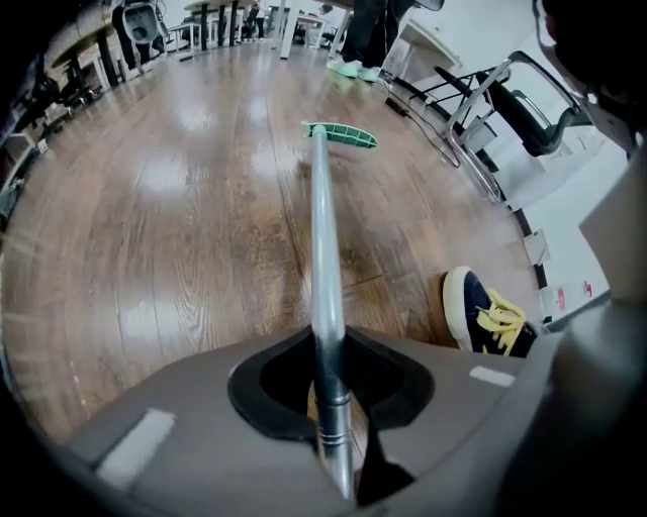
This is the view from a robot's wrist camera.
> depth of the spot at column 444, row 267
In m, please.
0.231 m
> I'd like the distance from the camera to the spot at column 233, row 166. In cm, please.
17.8 cm
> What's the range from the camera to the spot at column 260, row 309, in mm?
137 mm
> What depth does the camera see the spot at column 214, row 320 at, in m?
0.121 m
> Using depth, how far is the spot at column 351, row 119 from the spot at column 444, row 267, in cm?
40.8 cm
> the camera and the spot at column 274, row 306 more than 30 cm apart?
no
